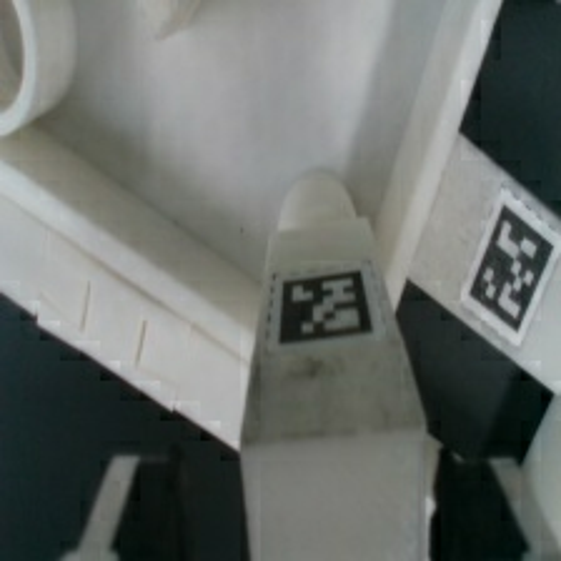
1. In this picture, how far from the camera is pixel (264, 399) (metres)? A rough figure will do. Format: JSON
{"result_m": 0.08}
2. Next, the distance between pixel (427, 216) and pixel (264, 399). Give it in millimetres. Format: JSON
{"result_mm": 77}
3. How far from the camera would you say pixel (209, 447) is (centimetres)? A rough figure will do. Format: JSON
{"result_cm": 19}
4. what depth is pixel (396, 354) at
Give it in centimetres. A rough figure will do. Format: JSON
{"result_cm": 8}
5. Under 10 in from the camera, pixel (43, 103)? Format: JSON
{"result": true}
